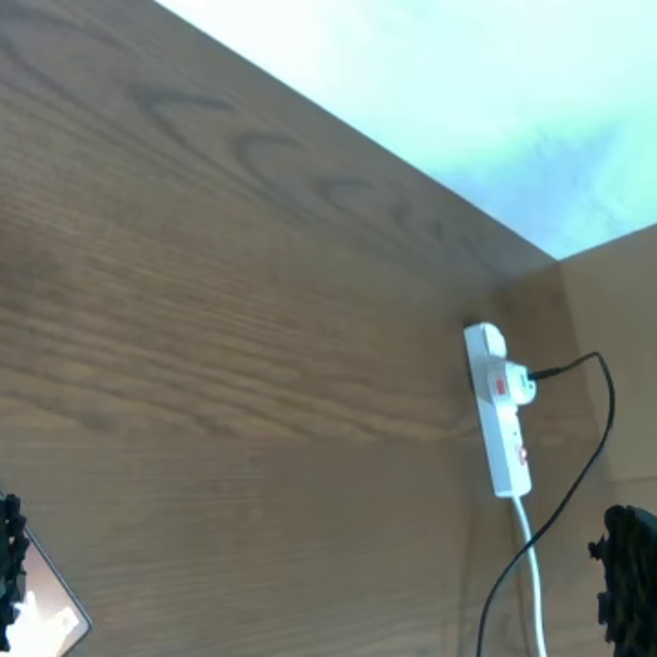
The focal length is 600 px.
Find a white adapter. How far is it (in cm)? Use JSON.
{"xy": [506, 389], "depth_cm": 68.3}
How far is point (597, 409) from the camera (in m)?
1.035
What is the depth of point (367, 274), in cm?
61.1
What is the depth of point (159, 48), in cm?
47.4
